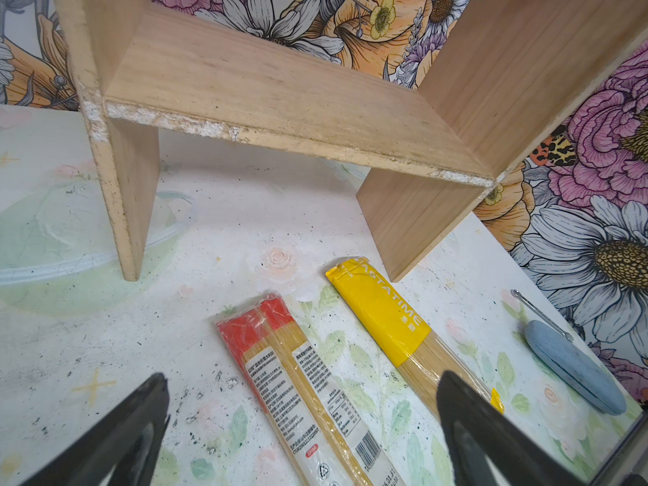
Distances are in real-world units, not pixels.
The straight-line distance between pixel (620, 329) and pixel (323, 154) is 72 centimetres.
Pixel (484, 28) sits 34 centimetres from the camera.
The z-distance from the camera to pixel (183, 456) is 24 centimetres.
